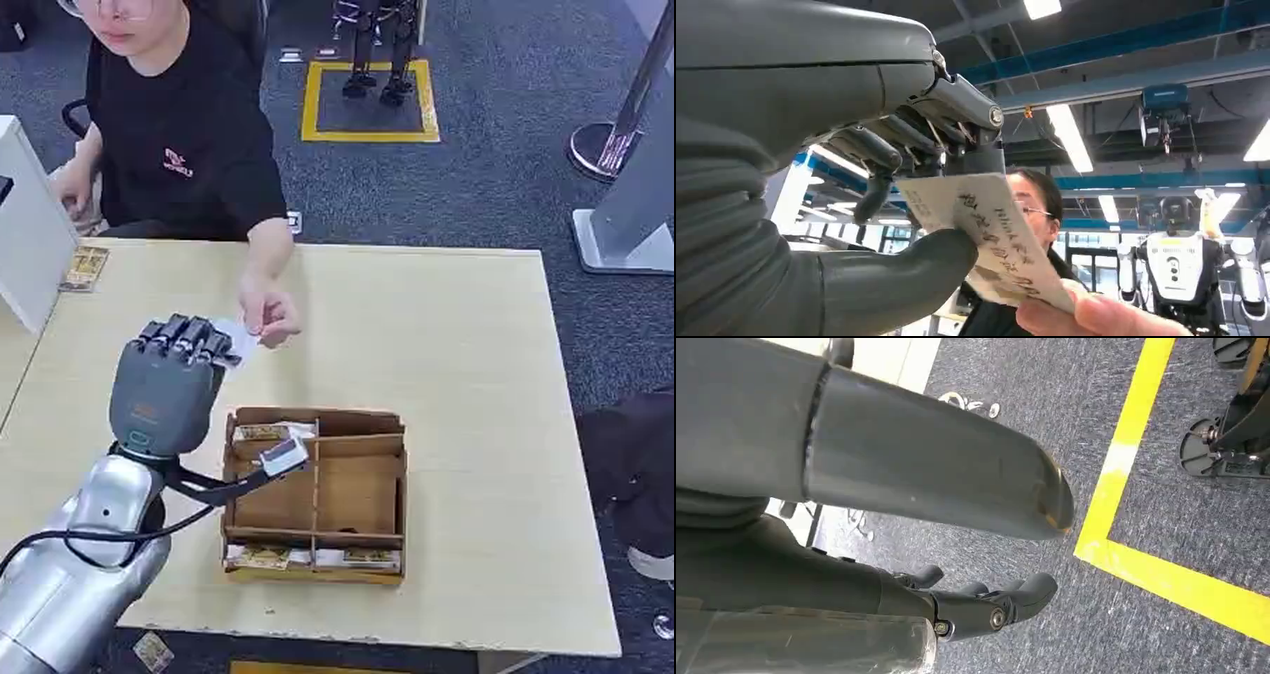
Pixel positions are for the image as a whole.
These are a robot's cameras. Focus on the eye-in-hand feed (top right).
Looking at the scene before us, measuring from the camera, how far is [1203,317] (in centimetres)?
146.8

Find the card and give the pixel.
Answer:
(983, 234)
